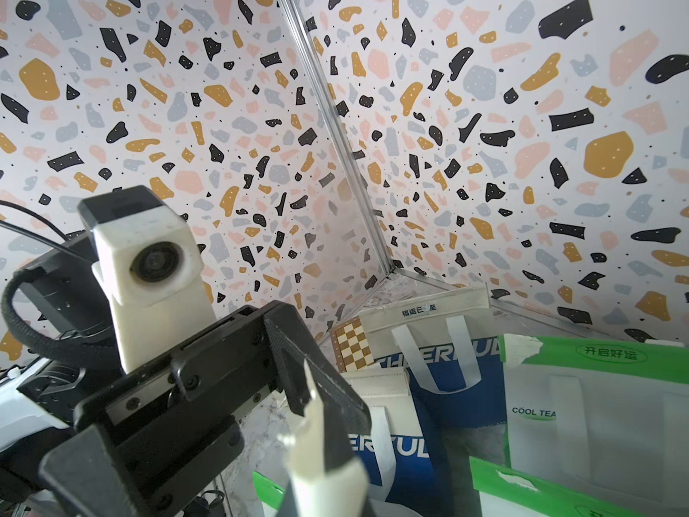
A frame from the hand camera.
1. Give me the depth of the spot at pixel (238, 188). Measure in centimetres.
Its depth is about 73.0 cm.
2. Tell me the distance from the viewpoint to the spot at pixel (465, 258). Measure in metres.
Roughly 0.771 m from the viewpoint.
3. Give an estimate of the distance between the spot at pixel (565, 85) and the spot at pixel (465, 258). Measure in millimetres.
roughly 406 mm
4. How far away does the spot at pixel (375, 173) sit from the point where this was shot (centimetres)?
The camera is 84.0 cm from the spot at pixel (375, 173).
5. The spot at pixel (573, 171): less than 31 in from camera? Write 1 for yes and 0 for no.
1
